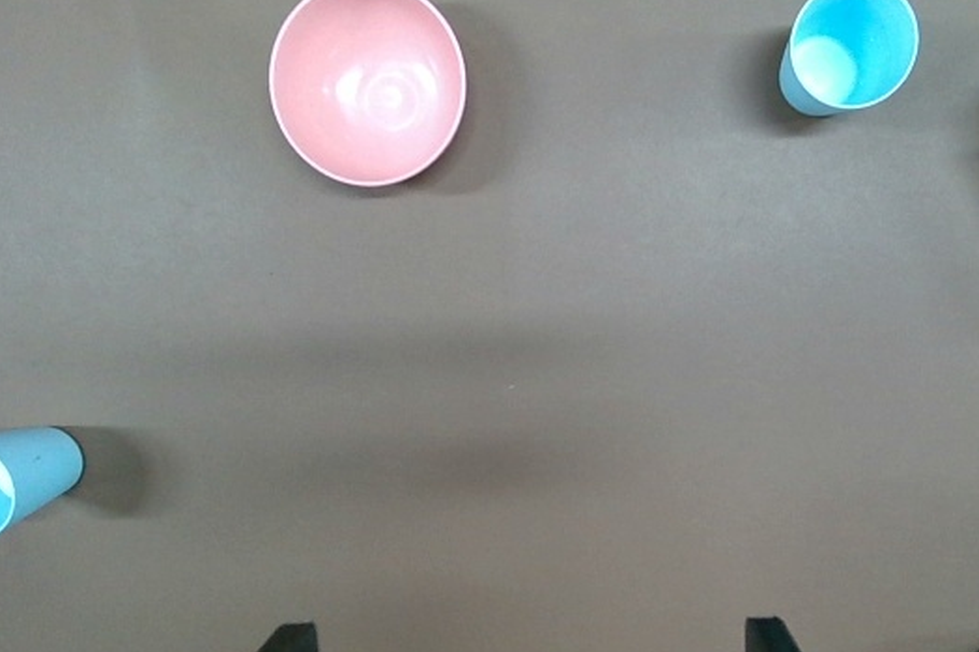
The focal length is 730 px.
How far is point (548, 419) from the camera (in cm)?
56.4
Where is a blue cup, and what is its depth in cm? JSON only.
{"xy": [851, 53], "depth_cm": 50.0}
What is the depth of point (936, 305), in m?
0.535
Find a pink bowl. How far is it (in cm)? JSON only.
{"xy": [365, 77], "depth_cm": 51.7}
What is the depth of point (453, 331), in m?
0.557
